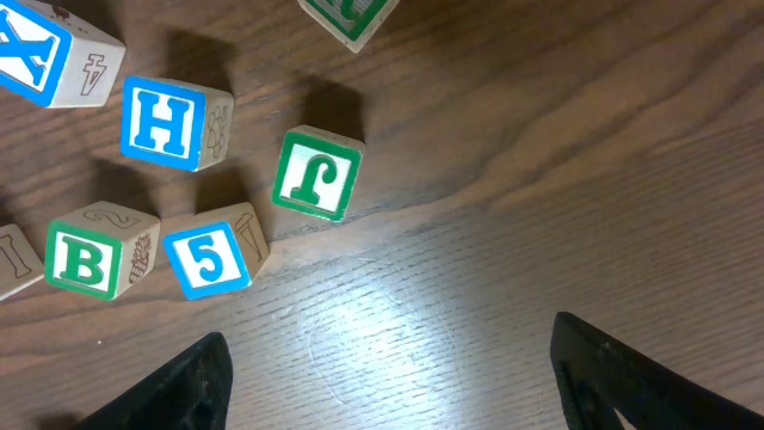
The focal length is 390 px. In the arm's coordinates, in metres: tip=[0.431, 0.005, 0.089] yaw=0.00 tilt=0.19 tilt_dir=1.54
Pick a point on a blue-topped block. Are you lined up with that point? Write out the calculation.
Blue-topped block: pixel (176, 115)
Where the gripper would land: (378, 237)
Gap right in the picture: about -0.075 m
Gap up in the picture: about 0.057 m
Picture right, in the arm's axes = (cos(yaw), sin(yaw)) = (cos(0.00), sin(0.00)) = (1.000, 0.000)
Picture up, in the arm's axes = (-sin(yaw), cos(yaw)) = (0.000, 1.000)
Move = gap right * picture right + gap up * picture up = -0.075 * (1.000, 0.000) + 0.057 * (0.000, 1.000) = (-0.075, 0.057) m
Goal = tip + move = (0.431, 0.005) + (-0.075, 0.057) = (0.356, 0.062) m
Distance to move = sqrt((-0.075)^2 + 0.057^2) = 0.094 m
Lined up (within 0.02 m)? 0.094 >= 0.02, so no
